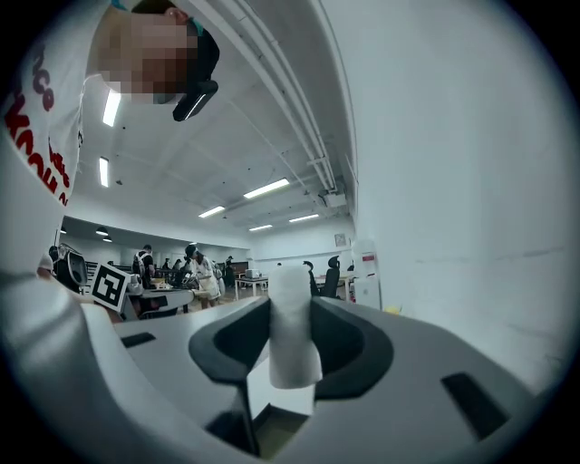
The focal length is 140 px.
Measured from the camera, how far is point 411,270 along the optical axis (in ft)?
1.655

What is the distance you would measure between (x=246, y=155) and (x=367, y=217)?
9.722 feet

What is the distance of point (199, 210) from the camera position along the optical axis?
16.090 feet

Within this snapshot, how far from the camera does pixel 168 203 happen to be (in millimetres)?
3881

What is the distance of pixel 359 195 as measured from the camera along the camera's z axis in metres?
2.016

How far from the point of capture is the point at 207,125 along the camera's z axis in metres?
2.029

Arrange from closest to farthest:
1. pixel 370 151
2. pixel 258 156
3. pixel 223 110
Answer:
pixel 370 151
pixel 223 110
pixel 258 156

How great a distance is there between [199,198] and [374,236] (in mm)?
5332

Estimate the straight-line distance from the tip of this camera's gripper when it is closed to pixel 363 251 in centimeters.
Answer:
167.2

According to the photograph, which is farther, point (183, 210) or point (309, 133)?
point (183, 210)

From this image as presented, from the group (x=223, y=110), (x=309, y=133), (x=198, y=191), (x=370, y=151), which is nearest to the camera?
(x=370, y=151)

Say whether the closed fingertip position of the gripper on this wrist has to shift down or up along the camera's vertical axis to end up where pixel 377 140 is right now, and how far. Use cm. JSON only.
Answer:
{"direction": "up", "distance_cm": 54.2}

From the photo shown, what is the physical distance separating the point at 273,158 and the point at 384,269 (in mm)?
3270

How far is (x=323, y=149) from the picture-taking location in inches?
75.32

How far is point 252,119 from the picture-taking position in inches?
83.51

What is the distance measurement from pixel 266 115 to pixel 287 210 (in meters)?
3.823

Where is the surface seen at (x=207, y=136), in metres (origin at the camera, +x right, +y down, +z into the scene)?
(-1.788, -1.963, 2.262)

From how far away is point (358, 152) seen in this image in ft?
3.890

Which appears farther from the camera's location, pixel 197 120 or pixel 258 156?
pixel 258 156

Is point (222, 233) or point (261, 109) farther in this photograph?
point (222, 233)

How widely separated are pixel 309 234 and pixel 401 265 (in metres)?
4.844

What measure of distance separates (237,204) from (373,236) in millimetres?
4546

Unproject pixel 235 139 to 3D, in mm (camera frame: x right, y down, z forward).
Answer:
(-1219, -1941, 2483)

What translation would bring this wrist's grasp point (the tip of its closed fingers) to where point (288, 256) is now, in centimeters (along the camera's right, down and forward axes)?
(-13.4, 108.8, 547.6)

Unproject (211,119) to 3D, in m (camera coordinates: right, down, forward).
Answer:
(-1.517, -2.085, 1.926)

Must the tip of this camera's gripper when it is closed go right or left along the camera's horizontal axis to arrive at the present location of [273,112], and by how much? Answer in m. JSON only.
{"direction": "left", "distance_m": 0.341}

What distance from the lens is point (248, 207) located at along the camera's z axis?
205.10 inches
